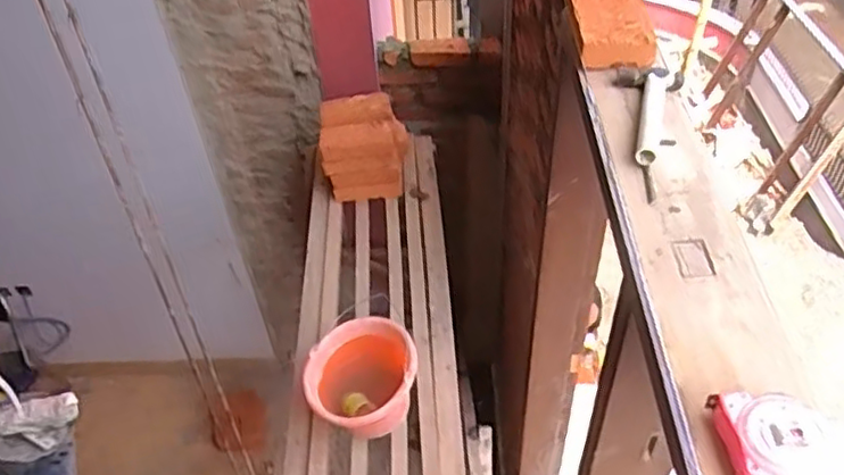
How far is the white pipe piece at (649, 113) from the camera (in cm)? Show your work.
Endpoints: (655, 73), (644, 166)
Actual size ≈ 12.2 cm
Apparent size = sqrt((655 - 644)^2 + (166 - 73)^2) = 94 px
Focal length ≈ 730 px
Distance from the camera = focal length * actual size / apparent size = 730 * 12.2 / 94 = 94.7 cm
